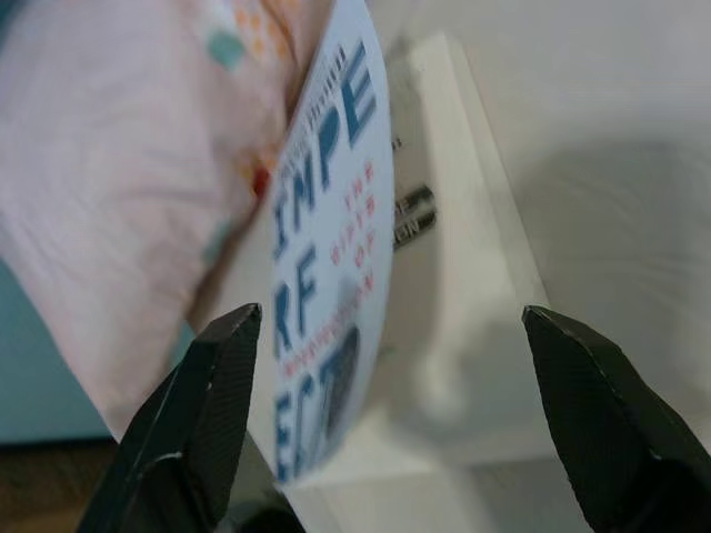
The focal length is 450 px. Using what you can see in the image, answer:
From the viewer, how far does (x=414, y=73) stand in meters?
0.23

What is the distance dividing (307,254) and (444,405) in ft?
0.32

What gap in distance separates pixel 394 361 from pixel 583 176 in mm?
97

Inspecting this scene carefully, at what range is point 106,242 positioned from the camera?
0.28 metres

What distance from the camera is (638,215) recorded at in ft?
0.47

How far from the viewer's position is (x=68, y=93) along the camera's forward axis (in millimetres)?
295

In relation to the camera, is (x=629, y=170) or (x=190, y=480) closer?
(x=190, y=480)

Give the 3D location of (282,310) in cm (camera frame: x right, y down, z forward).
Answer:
(-3.8, 2.6, 24.0)

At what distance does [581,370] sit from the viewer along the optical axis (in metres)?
0.08

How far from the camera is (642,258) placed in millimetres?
139

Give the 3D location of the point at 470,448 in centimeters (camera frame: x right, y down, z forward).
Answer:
(4.1, 6.4, 15.4)

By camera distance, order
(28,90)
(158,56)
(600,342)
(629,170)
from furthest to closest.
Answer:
(28,90)
(158,56)
(629,170)
(600,342)

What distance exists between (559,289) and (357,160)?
0.296 ft

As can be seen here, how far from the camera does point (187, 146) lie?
0.919ft

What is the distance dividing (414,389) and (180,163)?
0.20 m

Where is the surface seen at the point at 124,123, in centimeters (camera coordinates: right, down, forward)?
(-14.3, -8.7, 27.9)

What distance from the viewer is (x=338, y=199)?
0.637 ft

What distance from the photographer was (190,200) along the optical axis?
0.29 metres

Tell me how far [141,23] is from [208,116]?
7.1 centimetres

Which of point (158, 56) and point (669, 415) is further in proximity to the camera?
point (158, 56)

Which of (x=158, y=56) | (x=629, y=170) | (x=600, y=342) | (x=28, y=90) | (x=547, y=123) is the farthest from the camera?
(x=28, y=90)

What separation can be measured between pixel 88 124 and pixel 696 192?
320 mm

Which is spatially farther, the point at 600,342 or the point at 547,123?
the point at 547,123
